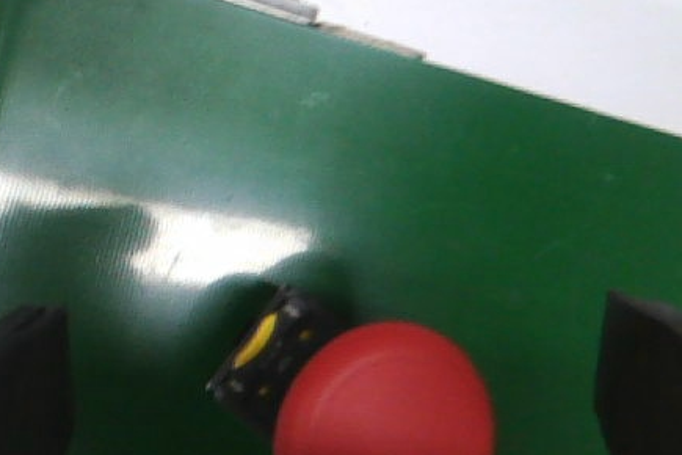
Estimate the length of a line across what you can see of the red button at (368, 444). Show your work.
Physical span ~ 3.8 cm
Endpoints: (275, 444), (493, 444)
Apparent span = 493 - 275 = 218 px
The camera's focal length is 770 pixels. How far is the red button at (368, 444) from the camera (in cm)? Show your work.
Distance = focal length * physical span / apparent span = 770 * 3.8 / 218 = 13.4 cm
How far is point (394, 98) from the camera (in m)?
0.210
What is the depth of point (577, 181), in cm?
22.5
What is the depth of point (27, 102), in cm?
18.4
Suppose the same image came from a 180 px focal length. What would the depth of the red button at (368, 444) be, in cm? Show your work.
Distance = focal length * physical span / apparent span = 180 * 3.8 / 218 = 3.1 cm
